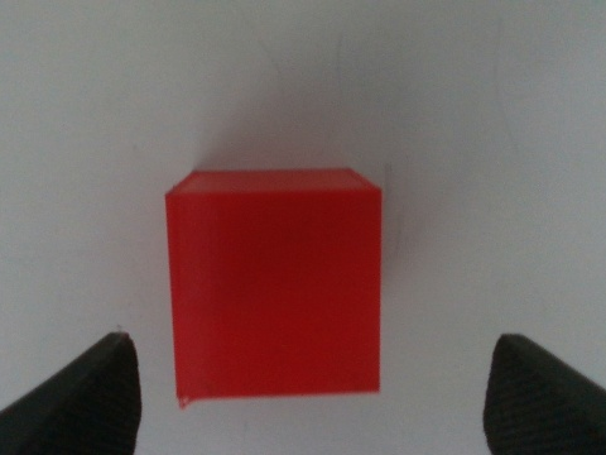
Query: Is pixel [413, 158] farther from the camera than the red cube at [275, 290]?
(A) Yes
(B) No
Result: (A)
